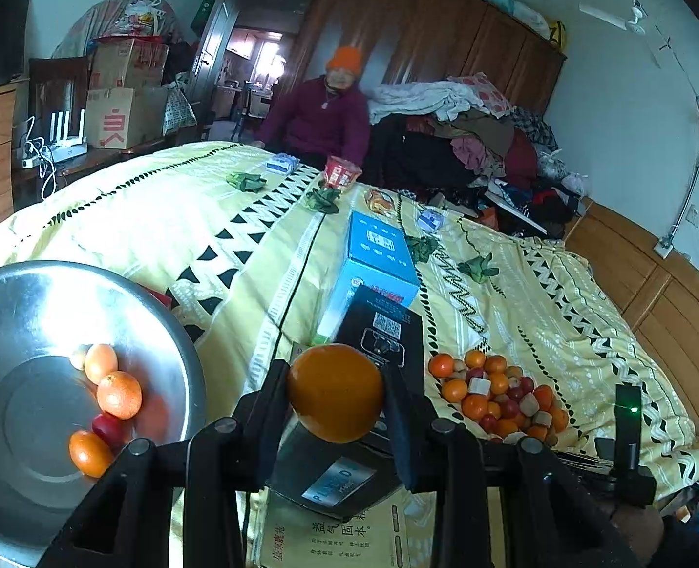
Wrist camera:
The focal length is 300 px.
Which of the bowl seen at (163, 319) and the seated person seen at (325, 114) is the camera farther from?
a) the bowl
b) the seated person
b)
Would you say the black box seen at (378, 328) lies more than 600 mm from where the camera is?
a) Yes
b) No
b)
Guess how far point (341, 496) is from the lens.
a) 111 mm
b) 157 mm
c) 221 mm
b)
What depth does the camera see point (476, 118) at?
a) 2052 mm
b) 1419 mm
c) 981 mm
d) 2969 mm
b)
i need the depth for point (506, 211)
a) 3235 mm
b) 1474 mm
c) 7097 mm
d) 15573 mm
b)
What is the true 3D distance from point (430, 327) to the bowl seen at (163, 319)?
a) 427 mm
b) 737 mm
a)
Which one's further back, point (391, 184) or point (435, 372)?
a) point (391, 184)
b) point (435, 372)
a)
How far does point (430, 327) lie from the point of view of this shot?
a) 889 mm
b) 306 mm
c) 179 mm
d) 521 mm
d)
